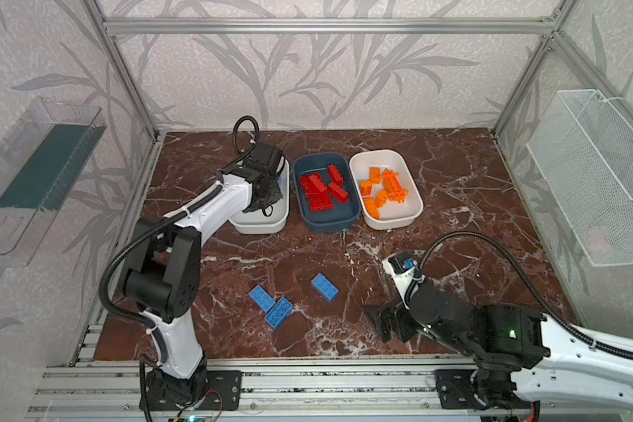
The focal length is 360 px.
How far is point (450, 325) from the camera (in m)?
0.521
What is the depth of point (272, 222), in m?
0.933
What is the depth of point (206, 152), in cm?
118.0
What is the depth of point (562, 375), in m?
0.587
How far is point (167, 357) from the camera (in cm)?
59.2
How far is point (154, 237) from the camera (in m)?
0.530
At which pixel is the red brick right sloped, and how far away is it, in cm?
(311, 192), 105.0 cm
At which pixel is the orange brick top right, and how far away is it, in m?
(374, 173), 1.097 m
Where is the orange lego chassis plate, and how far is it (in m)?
(392, 187), 1.034 m
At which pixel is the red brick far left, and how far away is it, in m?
(341, 195), 1.036 m
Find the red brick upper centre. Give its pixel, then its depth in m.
(335, 175), 1.071 m
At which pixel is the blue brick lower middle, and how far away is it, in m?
(265, 302), 0.854 m
